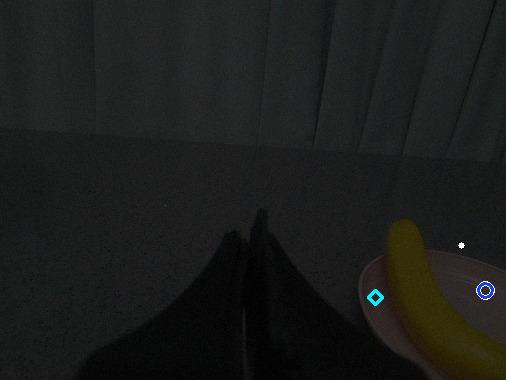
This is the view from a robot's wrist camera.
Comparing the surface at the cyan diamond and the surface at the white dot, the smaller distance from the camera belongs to the surface at the cyan diamond.
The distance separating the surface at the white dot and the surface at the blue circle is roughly 0.11 m.
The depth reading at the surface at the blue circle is 0.40 m.
